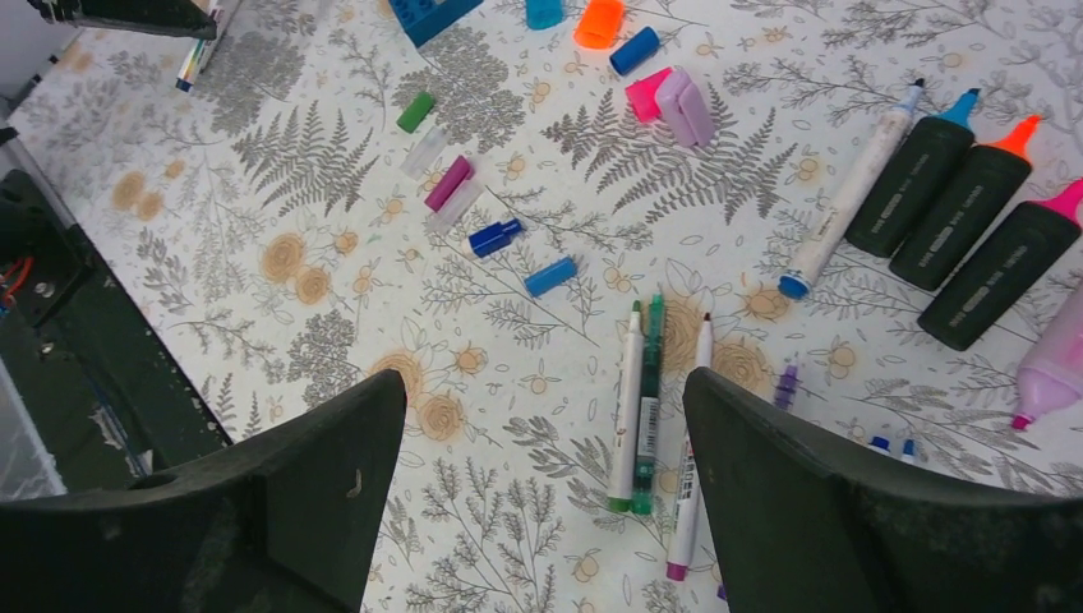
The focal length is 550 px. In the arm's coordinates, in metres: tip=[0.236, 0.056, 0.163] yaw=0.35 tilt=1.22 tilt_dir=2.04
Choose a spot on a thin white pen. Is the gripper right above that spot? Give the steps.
Thin white pen: pixel (618, 492)
Going straight down, the gripper lands at: (637, 438)
Error right in the picture ≈ -0.011 m
Error up in the picture ≈ -0.027 m
Picture right, in the arm's axes = (cos(yaw), sin(yaw)) = (cos(0.35), sin(0.35)) = (0.939, 0.343)
Picture up, in the arm's axes = (-sin(yaw), cos(yaw)) = (-0.343, 0.939)
Move = error right × picture right + error up × picture up = -0.011 × (0.939, 0.343) + (-0.027) × (-0.343, 0.939) = (-0.001, -0.029) m
Target = tip + move = (0.236, 0.056) + (-0.001, -0.029) = (0.235, 0.027) m
Length of the move = √((-0.001)² + (-0.029)²) = 0.029 m
Lined up (within 0.02 m)? 0.029 ≥ 0.02, so no
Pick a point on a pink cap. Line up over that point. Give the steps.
Pink cap: pixel (641, 90)
Going straight down, the gripper lands at: (637, 438)
Error right in the picture ≈ 0.014 m
Error up in the picture ≈ 0.210 m
Picture right, in the arm's axes = (cos(yaw), sin(yaw)) = (cos(0.35), sin(0.35)) = (0.939, 0.343)
Picture up, in the arm's axes = (-sin(yaw), cos(yaw)) = (-0.343, 0.939)
Move = error right × picture right + error up × picture up = 0.014 × (0.939, 0.343) + 0.210 × (-0.343, 0.939) = (-0.059, 0.202) m
Target = tip + move = (0.236, 0.056) + (-0.059, 0.202) = (0.177, 0.258) m
Length of the move = √((-0.059)² + 0.202²) = 0.210 m
Lined up before moving (within 0.02 m)? 0.210 ≥ 0.02, so no
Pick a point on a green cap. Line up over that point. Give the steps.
Green cap: pixel (423, 102)
Going straight down, the gripper lands at: (637, 438)
Error right in the picture ≈ -0.145 m
Error up in the picture ≈ 0.245 m
Picture right, in the arm's axes = (cos(yaw), sin(yaw)) = (cos(0.35), sin(0.35)) = (0.939, 0.343)
Picture up, in the arm's axes = (-sin(yaw), cos(yaw)) = (-0.343, 0.939)
Move = error right × picture right + error up × picture up = -0.145 × (0.939, 0.343) + 0.245 × (-0.343, 0.939) = (-0.220, 0.180) m
Target = tip + move = (0.236, 0.056) + (-0.220, 0.180) = (0.016, 0.236) m
Length of the move = √((-0.220)² + 0.180²) = 0.284 m
Lined up before moving (within 0.02 m)? 0.284 ≥ 0.02, so no
